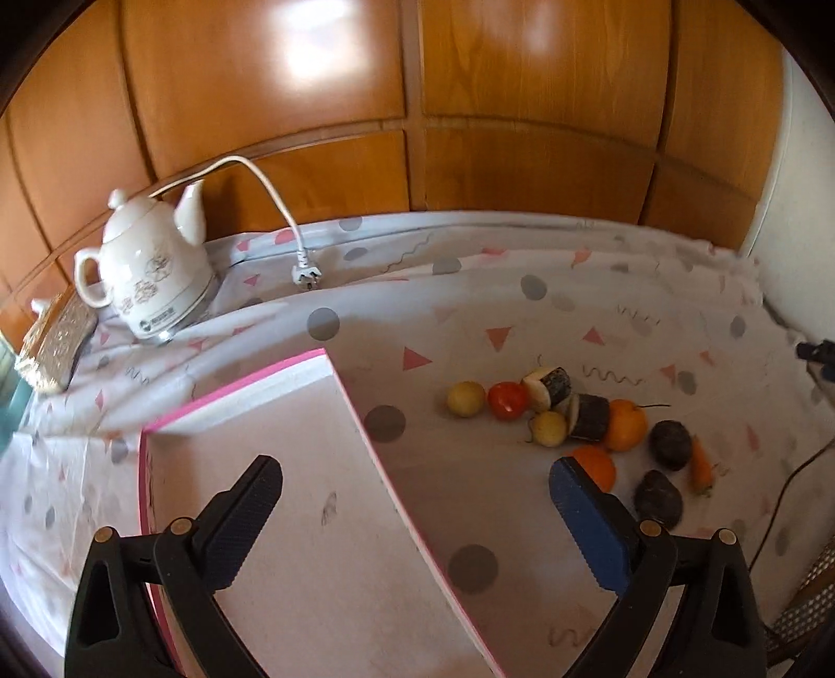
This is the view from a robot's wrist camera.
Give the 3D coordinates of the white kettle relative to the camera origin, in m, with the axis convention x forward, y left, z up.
(0.259, 0.290, 0.105)
